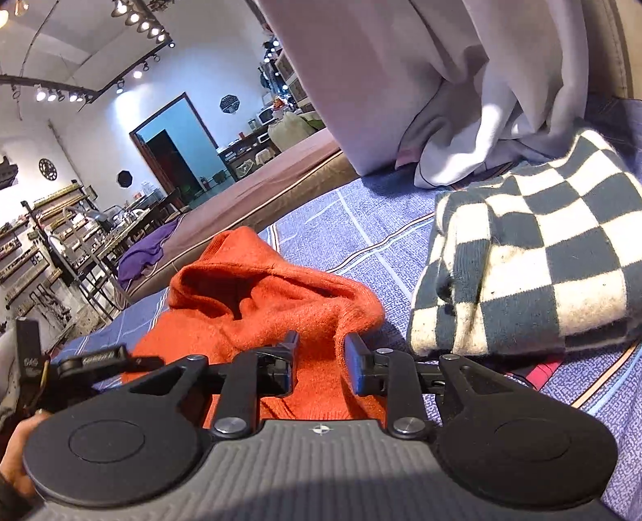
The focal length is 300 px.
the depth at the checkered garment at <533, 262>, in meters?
0.159
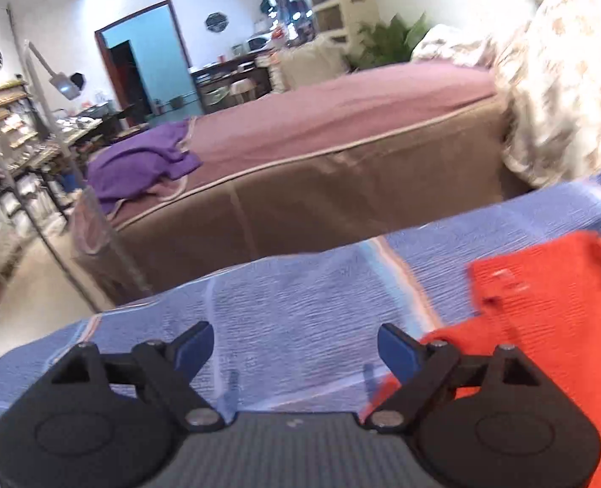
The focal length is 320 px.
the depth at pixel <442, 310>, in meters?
0.214
